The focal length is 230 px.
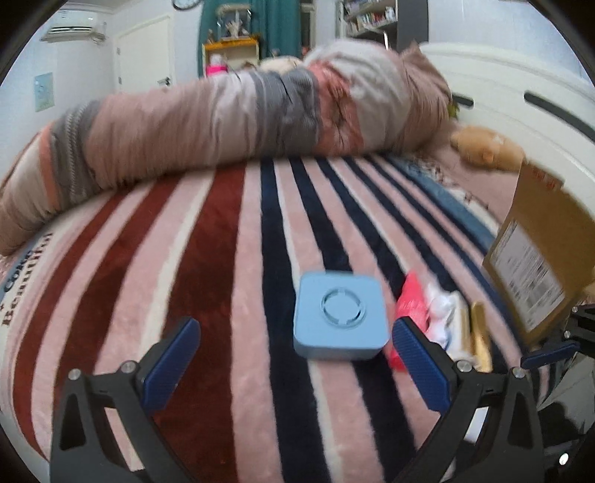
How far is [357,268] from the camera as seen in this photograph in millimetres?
263

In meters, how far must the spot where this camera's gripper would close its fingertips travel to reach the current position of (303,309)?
0.060

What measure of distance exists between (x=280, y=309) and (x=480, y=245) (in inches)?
13.84

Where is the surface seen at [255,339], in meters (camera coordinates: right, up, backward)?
(-0.037, -0.078, -0.193)

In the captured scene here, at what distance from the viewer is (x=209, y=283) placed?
240 mm

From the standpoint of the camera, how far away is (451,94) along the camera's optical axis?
0.513m

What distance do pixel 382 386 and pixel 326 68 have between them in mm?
667

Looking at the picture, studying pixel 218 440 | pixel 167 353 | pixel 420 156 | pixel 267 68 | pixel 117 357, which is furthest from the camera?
pixel 267 68

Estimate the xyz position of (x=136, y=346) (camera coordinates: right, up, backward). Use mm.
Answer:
(-159, -94, -171)

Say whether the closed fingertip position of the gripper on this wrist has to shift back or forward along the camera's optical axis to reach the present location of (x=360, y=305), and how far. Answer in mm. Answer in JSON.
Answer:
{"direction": "forward", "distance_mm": 61}

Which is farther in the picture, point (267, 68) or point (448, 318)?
point (267, 68)

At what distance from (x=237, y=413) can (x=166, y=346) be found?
104mm

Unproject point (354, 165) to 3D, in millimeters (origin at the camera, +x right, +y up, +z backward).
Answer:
(147, 220, -537)

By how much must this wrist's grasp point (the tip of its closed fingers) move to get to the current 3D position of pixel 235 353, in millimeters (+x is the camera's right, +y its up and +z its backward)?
(-53, -54, -50)

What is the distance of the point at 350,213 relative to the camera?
1.172 feet

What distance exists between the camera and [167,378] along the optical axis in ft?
0.229

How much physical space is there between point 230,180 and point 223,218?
15.0 cm

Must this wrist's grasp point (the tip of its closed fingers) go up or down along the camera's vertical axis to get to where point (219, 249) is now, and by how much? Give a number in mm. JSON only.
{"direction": "up", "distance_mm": 38}

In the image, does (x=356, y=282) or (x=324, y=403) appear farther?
(x=356, y=282)

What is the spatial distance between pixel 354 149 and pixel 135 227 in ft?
1.756

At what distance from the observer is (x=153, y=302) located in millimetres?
212

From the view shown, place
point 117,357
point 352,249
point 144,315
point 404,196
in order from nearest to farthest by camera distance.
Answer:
1. point 117,357
2. point 144,315
3. point 352,249
4. point 404,196

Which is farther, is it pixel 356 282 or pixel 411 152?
pixel 411 152

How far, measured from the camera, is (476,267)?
261 mm

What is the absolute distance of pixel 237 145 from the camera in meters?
0.458

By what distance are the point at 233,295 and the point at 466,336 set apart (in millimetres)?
244

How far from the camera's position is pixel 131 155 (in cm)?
37.4
